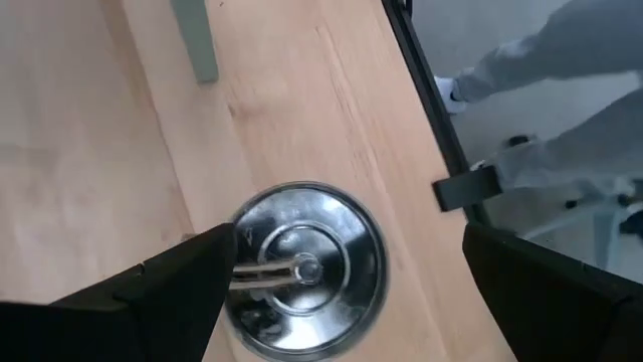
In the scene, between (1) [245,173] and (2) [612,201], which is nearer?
(1) [245,173]

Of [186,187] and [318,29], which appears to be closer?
[186,187]

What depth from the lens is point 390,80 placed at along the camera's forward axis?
28.8cm

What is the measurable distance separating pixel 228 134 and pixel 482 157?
48.31 inches

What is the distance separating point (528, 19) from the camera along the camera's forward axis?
1396 millimetres

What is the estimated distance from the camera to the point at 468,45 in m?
1.283

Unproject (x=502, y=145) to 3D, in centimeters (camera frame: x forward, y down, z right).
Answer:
(129.2, -15.6, 71.4)

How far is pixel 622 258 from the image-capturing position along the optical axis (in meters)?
1.244

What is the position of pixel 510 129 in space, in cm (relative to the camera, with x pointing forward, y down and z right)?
(131.9, -22.5, 76.2)

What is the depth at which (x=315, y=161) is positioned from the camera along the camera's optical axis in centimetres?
25.4

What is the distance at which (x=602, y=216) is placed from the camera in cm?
123.0

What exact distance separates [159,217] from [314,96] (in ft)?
0.486

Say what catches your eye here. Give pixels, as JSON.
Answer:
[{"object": "silvery candle stick holder", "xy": [306, 266]}]

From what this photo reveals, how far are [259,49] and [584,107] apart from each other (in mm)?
1712

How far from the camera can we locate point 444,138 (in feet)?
0.934

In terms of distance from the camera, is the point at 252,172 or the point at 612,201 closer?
the point at 252,172

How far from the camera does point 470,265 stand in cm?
10.4

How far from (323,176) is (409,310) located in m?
0.124
